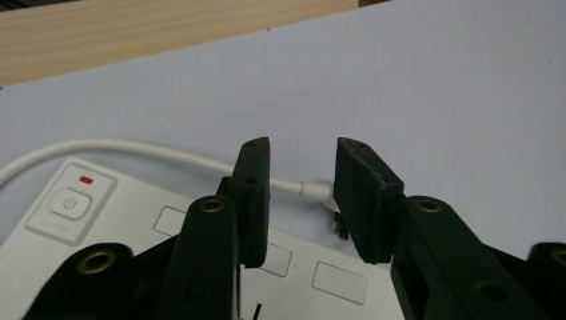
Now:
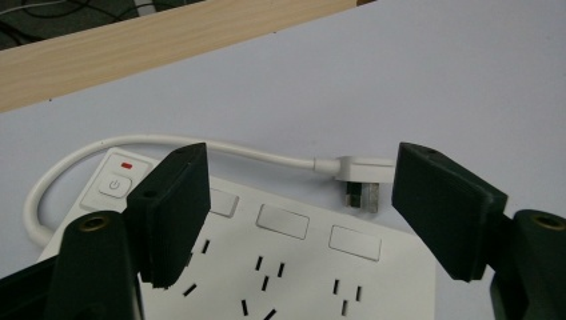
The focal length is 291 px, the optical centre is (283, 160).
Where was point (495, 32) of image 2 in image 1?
[499, 50]
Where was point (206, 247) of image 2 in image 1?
hidden
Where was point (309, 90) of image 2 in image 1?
[301, 98]
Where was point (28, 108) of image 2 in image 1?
out of view
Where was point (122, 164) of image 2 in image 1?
[80, 178]
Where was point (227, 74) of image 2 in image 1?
[212, 73]
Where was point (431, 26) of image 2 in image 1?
[435, 36]
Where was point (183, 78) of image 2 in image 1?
[162, 74]
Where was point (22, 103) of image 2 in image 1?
out of view
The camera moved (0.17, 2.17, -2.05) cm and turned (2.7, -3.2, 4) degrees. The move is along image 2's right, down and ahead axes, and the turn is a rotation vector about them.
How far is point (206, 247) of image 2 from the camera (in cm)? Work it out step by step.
Same point in image 1: hidden, so can't triangulate
Depth: about 16.3 cm
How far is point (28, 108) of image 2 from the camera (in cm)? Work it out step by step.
Same point in image 1: out of view, so can't triangulate
Depth: about 22.5 cm
